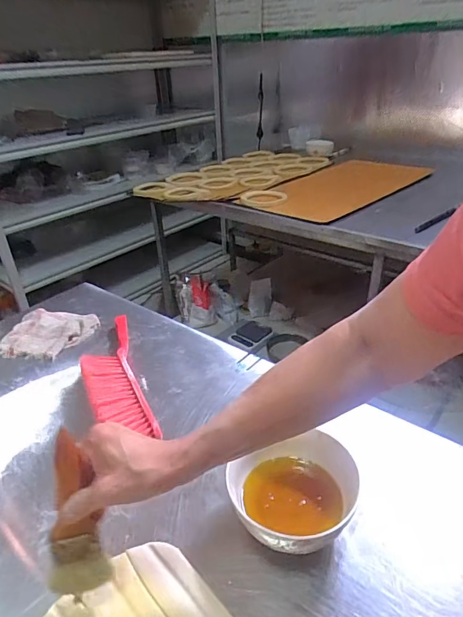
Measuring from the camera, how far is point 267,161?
2.22 meters

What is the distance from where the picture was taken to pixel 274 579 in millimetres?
461

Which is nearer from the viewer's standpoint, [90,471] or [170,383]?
[90,471]

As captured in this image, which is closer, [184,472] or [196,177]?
[184,472]

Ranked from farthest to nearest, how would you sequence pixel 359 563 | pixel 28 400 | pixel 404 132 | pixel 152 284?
pixel 152 284
pixel 404 132
pixel 28 400
pixel 359 563

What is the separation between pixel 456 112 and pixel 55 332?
2.29 m

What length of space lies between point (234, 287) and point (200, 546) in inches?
69.45

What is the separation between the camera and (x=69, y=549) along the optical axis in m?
0.41

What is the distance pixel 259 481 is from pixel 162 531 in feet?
0.43

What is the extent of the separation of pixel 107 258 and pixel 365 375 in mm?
2457

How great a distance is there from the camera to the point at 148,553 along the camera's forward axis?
1.595ft

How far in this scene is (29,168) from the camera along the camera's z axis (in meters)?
2.52

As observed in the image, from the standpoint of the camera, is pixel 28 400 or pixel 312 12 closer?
pixel 28 400

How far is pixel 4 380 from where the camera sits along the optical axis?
2.576ft

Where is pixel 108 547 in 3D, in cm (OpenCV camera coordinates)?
(-14.3, 27.6, 48.9)

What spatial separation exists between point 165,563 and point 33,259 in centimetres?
222.5

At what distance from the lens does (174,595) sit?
1.465ft

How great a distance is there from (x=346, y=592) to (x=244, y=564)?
0.369ft

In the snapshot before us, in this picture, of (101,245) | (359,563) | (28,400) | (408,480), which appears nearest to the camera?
(359,563)

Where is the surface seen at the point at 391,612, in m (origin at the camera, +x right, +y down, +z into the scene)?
(0.162, 0.306, 0.426)

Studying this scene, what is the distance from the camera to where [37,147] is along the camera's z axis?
7.370ft

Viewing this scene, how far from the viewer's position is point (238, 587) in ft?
1.49

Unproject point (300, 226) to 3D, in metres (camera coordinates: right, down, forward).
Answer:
(0.227, -0.270, 1.397)
